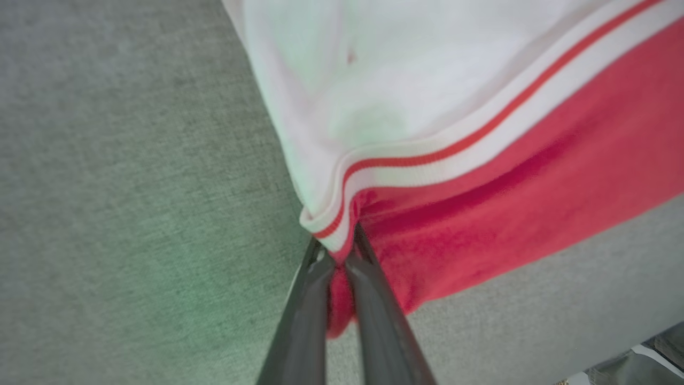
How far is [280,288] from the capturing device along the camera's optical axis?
0.103 m

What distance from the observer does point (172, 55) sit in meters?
0.073

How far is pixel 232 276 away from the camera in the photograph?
9.8 cm

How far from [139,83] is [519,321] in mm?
206

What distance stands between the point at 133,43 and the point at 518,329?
8.57 inches

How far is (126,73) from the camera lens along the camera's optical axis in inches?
2.81

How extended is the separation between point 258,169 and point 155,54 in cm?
4.3

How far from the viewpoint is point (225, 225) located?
0.092m

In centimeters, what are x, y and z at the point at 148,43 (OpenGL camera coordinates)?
(-5.3, 3.9, -7.1)

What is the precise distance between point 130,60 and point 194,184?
0.127 feet

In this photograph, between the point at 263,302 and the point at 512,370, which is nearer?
the point at 263,302

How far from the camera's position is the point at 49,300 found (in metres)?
0.086

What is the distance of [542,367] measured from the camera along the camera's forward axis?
0.558 feet

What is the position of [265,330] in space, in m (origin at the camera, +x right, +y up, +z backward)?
(-0.030, -0.060, -0.106)

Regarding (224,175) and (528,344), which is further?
(528,344)

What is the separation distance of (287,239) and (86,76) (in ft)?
0.251

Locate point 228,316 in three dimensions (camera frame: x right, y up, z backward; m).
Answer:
(-0.043, -0.053, -0.102)

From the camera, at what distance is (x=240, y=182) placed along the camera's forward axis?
3.47 inches

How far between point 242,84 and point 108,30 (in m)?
0.037

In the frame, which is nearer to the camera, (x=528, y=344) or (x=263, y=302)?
(x=263, y=302)

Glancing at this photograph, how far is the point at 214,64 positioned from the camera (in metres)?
0.076
